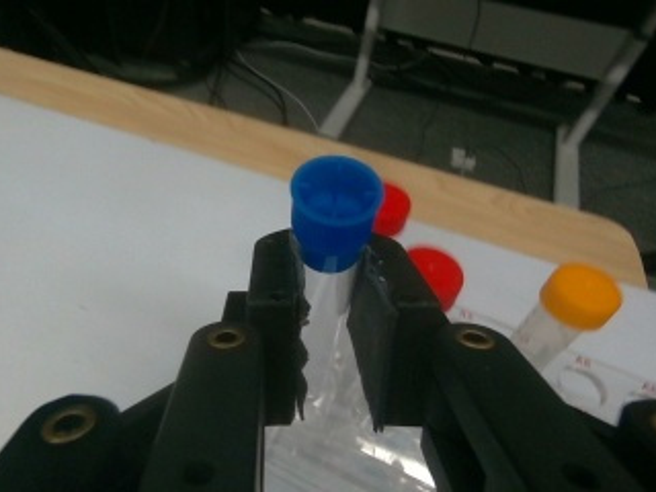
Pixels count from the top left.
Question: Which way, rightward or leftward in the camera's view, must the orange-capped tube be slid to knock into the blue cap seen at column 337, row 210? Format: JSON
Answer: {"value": "leftward"}

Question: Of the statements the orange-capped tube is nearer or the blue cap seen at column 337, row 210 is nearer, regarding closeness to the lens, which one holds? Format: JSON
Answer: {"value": "the blue cap is nearer"}

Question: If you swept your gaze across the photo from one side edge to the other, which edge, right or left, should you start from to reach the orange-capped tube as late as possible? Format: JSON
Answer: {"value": "left"}

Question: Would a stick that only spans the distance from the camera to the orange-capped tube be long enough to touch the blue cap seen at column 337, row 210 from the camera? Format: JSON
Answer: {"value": "yes"}

